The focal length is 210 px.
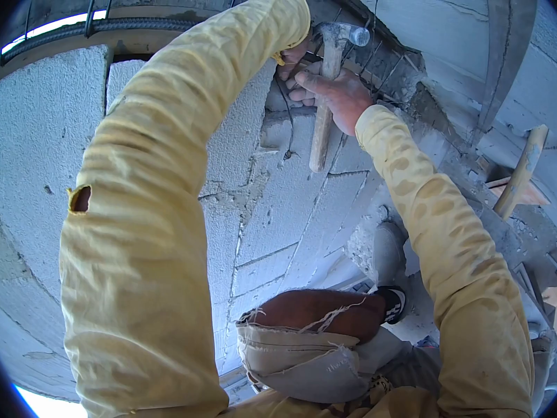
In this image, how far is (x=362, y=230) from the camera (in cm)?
57.9

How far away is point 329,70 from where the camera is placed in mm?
237

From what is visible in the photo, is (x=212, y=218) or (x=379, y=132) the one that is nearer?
(x=379, y=132)

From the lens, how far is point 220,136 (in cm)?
24.9

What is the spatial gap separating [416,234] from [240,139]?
24.9 centimetres

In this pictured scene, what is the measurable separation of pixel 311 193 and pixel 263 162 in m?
0.177

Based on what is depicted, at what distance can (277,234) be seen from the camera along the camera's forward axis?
0.490 m

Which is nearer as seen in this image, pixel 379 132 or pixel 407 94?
pixel 379 132

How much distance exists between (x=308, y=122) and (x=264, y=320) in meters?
0.295

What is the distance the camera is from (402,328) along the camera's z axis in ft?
1.676

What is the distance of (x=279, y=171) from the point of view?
36.1 cm

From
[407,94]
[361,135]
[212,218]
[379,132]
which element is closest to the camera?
[379,132]

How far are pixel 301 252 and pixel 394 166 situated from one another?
1.525 feet

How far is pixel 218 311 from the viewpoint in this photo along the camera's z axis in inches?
21.85

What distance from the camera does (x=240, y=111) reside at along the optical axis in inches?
9.57

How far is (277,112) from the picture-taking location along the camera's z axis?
1.034 feet

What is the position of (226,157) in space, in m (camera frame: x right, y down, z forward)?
(-0.070, -0.069, 0.277)

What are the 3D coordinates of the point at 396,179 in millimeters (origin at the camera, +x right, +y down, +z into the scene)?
(139, -35, 224)

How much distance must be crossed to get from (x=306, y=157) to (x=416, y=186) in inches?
8.56

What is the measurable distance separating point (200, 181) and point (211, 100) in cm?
6.6

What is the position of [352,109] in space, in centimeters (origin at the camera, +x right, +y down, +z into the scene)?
(9.3, -12.4, 23.7)

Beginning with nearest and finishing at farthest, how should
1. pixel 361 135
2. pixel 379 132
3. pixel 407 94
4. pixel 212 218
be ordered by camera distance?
pixel 379 132 → pixel 361 135 → pixel 212 218 → pixel 407 94
